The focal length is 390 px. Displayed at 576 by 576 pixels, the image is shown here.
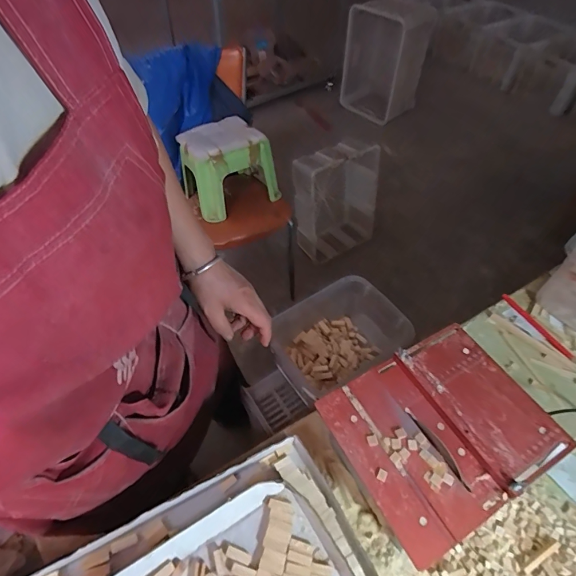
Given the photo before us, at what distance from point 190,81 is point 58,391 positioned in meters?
1.163

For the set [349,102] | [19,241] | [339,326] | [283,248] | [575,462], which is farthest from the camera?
[349,102]

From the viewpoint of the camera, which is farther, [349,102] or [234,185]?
[349,102]

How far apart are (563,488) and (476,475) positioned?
0.710 feet

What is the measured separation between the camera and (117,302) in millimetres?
277

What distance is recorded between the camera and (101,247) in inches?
9.81

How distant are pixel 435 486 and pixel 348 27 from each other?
2.275 m

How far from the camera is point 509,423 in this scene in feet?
1.521

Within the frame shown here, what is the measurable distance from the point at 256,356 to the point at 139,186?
117.7cm

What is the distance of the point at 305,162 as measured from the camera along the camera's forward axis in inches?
54.77

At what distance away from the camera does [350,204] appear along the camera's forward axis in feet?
5.592

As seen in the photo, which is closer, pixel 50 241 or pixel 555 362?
pixel 50 241

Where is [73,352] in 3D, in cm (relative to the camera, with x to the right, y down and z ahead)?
(-14.1, 4.2, 25.5)

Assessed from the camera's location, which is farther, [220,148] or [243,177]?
[243,177]

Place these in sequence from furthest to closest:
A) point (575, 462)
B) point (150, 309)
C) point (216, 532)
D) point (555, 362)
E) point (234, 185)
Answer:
point (234, 185) > point (555, 362) > point (575, 462) > point (216, 532) > point (150, 309)

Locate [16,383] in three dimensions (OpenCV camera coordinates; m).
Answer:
(-0.158, 0.055, 0.225)

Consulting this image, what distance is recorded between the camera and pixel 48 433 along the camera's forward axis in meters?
0.253

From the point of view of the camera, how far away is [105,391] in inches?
12.08

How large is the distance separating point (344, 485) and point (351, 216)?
4.455 ft

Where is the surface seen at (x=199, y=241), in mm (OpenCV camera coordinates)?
(-114, -60, 500)

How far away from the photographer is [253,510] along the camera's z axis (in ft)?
1.573

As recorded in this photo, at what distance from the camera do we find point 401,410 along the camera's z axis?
1.568ft

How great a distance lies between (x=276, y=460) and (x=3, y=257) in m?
0.432
